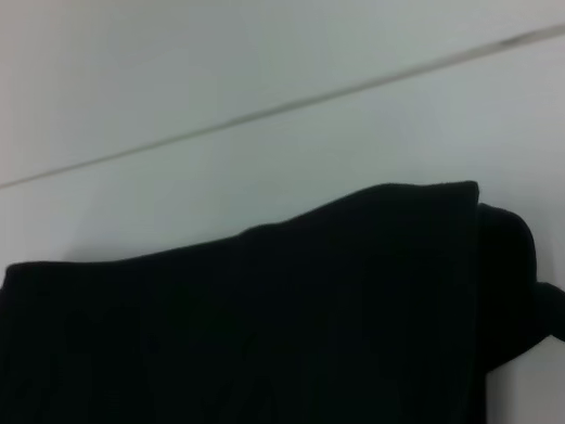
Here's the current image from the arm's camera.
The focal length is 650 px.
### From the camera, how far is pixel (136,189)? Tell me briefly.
Roughly 375 millimetres from the viewpoint.

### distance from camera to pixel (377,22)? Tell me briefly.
Close to 337 millimetres.

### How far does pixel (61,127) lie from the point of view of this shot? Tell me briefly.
Somewhere near 439 millimetres.

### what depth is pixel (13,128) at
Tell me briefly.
About 469 millimetres.

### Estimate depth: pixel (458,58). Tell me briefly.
Approximately 303 millimetres.

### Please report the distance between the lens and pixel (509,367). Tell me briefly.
237 millimetres.

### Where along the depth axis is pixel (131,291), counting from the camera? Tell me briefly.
Approximately 330 millimetres.

